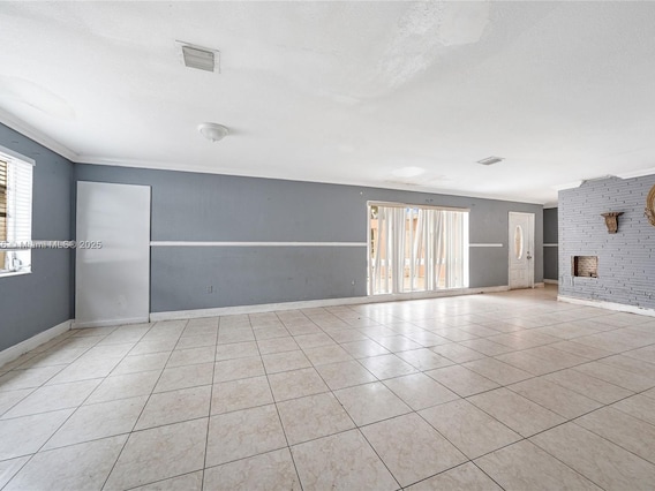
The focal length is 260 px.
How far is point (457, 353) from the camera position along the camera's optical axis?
3.17 metres

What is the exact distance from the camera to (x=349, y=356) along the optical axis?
305cm

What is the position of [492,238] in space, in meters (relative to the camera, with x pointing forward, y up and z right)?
(7.42, 0.20, 4.57)

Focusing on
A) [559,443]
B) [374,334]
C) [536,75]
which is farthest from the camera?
[374,334]

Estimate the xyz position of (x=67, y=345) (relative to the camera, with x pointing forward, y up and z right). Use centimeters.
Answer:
(329, -128, -333)

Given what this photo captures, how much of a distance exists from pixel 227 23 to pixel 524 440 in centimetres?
326

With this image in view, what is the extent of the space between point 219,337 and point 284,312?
148cm

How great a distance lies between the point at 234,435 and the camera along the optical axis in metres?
1.79

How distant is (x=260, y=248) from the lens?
4.99m

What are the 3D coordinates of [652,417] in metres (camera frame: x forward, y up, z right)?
(2.03, -1.30, 2.43)

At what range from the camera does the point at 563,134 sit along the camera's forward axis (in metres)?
3.24

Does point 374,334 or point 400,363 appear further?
point 374,334

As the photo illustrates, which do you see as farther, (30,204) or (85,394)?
(30,204)

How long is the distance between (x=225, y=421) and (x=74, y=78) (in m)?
3.00

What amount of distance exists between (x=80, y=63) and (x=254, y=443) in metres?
3.02

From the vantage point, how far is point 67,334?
3.67m

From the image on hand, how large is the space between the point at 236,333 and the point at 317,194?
308cm

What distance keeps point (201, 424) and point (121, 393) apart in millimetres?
964

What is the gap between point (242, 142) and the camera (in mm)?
3514

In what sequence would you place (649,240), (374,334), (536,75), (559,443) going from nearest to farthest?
(559,443) → (536,75) → (374,334) → (649,240)

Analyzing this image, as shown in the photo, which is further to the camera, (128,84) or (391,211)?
(391,211)

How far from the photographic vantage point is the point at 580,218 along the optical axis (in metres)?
5.91

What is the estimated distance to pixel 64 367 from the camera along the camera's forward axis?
2712 mm
